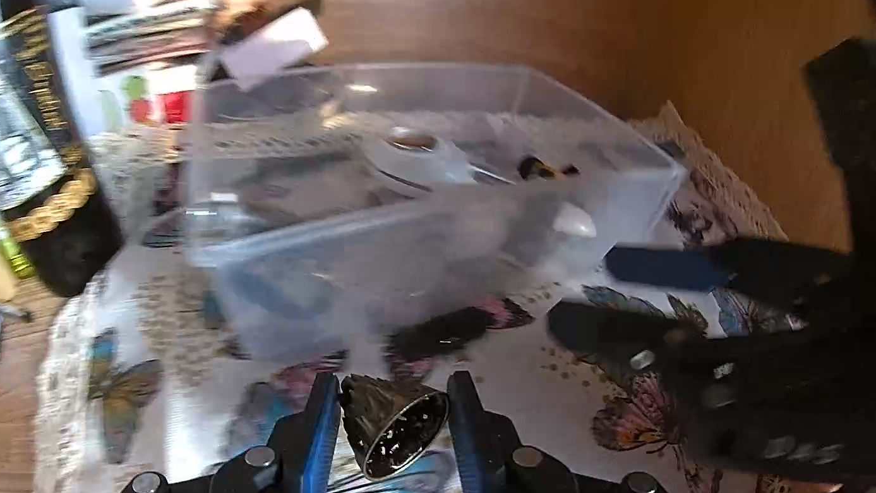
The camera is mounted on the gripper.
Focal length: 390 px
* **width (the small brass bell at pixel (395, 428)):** 29mm
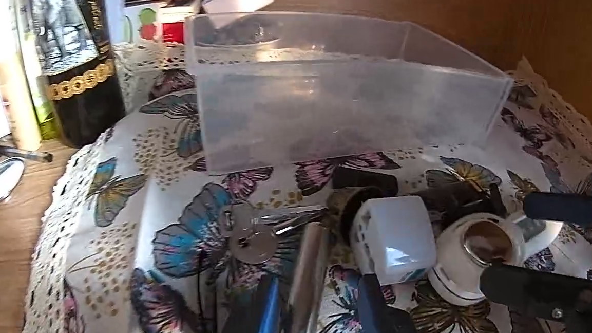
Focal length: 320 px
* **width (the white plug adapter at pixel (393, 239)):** 40mm
